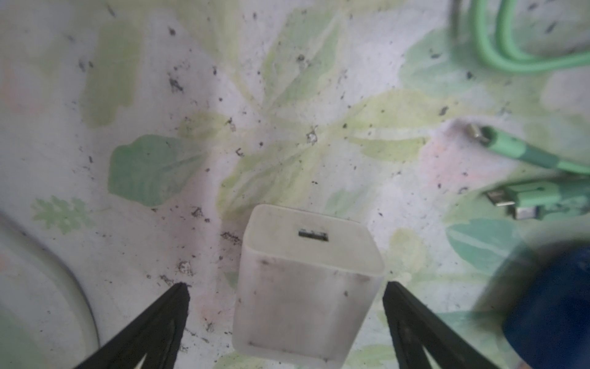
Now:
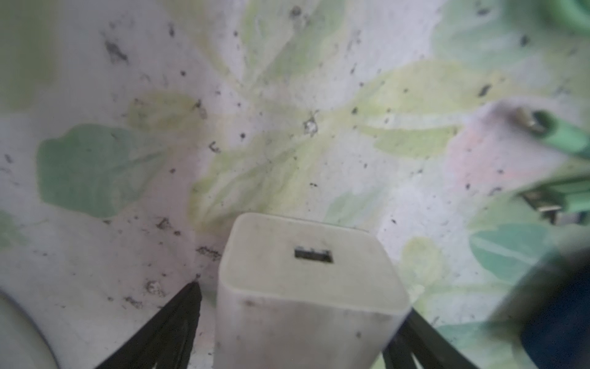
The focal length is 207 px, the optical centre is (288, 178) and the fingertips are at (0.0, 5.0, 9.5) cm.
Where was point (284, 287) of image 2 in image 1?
[289, 253]
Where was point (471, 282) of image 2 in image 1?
[452, 271]
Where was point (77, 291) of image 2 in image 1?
[123, 268]
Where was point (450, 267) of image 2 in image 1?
[432, 256]
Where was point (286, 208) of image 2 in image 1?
[293, 201]
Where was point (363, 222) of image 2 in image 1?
[355, 215]
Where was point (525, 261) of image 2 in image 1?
[498, 253]
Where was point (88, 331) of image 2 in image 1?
[127, 306]
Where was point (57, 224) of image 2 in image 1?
[117, 211]
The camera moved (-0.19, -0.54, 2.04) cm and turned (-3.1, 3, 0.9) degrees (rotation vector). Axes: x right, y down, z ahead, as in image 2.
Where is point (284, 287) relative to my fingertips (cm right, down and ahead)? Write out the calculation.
Same point in image 1: (289, 253)
Lens distortion: small
With the camera's turn undone = (289, 253) rotated by (3.1, -3, -0.9) degrees = (279, 241)
Shift in y = 241 - 287 = -46 px
Pixels from centre = 241 - 178 = 63 px
Depth = (focal length * move down - pixels from centre * move ahead) / shift = (207 * (-0.54) - 63 * 2.04) / (-46) = (-111.78 - 128.52) / (-46) = -240.3 / (-46) = 5.2 cm
Right of the camera ~ -0.1 cm
Down from the camera ~ 2.6 cm
From the fingertips = (right, down, depth) - fingertips = (-0.1, 2.6, 5.2) - (0.0, 5.0, 9.5) = (-0.1, -2.4, -4.3) cm
Between the fingers? no
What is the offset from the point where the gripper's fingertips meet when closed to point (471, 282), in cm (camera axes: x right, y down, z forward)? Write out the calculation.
Same point in image 1: (452, 271)
Lens distortion: small
With the camera's turn undone = (452, 271) rotated by (3.1, -3, -0.9) degrees = (433, 252)
Shift in x = 433 - 471 = -38 px
Pixels from centre = 433 - 288 = 145 px
Depth = (focal length * move right - pixels from centre * move ahead) / shift = (207 * (-0.19) - 145 * 2.04) / (-38) = (-39.33 - 295.8) / (-38) = -335.13 / (-38) = 8.8 cm
Right of the camera ~ 7.8 cm
Down from the camera ~ 4.1 cm
From the fingertips = (right, down, depth) - fingertips = (7.8, 4.1, 8.8) - (0.0, 5.0, 9.5) = (7.8, -0.9, -0.7) cm
Between the fingers? no
